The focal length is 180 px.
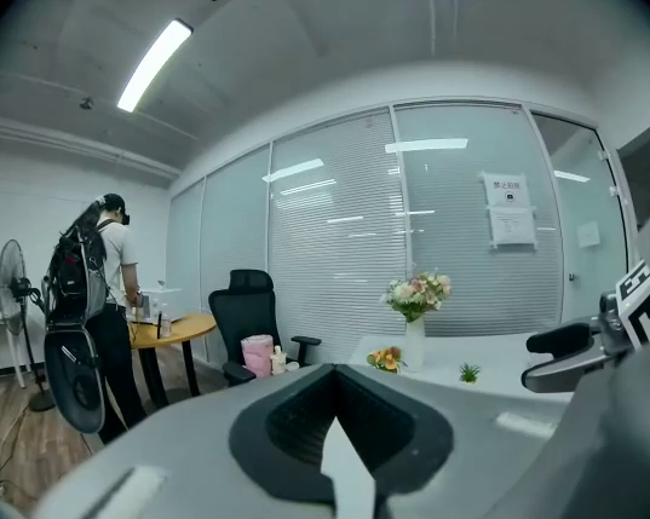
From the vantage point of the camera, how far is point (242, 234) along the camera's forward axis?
5.212 ft

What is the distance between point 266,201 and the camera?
148.6cm

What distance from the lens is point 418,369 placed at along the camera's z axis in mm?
501

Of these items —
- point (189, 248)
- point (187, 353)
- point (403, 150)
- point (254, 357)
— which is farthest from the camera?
point (189, 248)

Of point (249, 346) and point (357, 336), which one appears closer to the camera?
point (249, 346)

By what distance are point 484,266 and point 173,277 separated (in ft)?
10.703

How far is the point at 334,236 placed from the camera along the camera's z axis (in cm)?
123.2

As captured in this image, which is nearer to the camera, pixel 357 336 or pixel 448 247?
pixel 448 247

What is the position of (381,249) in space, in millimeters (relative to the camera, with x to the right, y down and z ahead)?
(351, -63, 1100)

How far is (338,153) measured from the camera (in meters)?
1.270

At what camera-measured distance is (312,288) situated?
49.99 inches

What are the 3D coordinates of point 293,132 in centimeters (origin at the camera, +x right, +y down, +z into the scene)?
(-27.6, -110.1, 142.0)

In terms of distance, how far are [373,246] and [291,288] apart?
671 millimetres

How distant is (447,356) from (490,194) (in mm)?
982

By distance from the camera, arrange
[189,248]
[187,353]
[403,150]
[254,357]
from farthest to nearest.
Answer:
[189,248], [187,353], [403,150], [254,357]

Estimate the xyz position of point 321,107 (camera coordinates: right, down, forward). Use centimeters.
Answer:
(-4.2, -132.4, 135.1)

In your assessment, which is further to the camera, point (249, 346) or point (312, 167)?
point (312, 167)

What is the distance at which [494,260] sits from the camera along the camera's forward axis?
0.834 meters

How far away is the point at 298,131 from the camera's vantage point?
4.617 feet

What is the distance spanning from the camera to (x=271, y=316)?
1268mm

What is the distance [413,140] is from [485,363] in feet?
4.343

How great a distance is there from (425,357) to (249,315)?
3.448 feet

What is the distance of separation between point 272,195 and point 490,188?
1564 millimetres
